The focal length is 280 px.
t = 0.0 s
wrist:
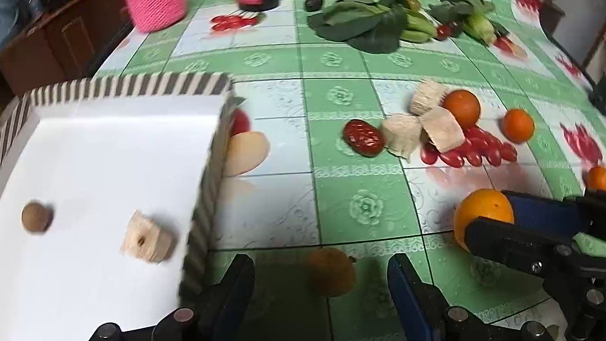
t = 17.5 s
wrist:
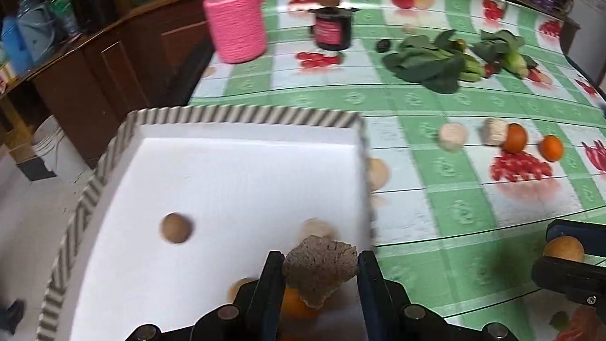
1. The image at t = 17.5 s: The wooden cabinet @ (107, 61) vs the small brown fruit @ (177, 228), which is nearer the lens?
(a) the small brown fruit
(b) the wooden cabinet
(a)
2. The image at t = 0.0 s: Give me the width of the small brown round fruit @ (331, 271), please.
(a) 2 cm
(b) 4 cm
(a)
